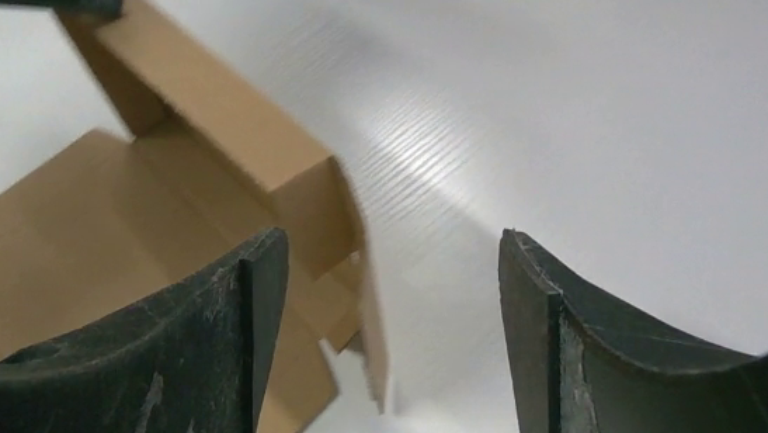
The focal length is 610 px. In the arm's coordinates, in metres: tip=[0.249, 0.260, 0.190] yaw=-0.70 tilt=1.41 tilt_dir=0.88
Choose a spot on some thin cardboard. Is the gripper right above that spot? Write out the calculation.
Thin cardboard: pixel (138, 207)
Going straight down, the gripper lands at: (442, 393)
Error right in the picture ≈ -0.188 m
Error up in the picture ≈ 0.114 m
Picture right, in the arm's axes = (cos(yaw), sin(yaw)) = (cos(-0.70), sin(-0.70)) = (0.765, -0.644)
Picture up, in the arm's axes = (-sin(yaw), cos(yaw)) = (0.644, 0.765)
Move = error right · picture right + error up · picture up = -0.188 · (0.765, -0.644) + 0.114 · (0.644, 0.765) = (-0.070, 0.208) m
Target = tip + move = (0.249, 0.260) + (-0.070, 0.208) = (0.179, 0.468) m
Length of the move = √((-0.070)² + 0.208²) = 0.219 m
Lined up (within 0.02 m)? 0.219 ≥ 0.02, so no
